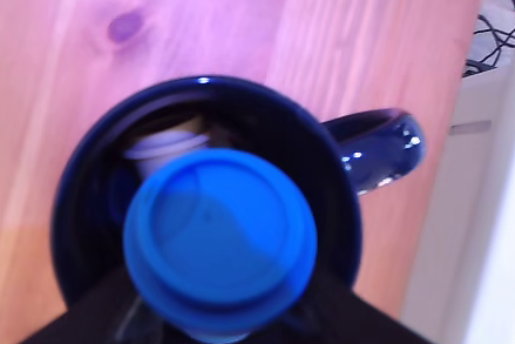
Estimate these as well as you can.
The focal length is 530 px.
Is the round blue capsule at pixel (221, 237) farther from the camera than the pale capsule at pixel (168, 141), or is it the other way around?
The pale capsule is farther.

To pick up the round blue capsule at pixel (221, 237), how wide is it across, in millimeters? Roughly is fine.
It's about 36mm across.

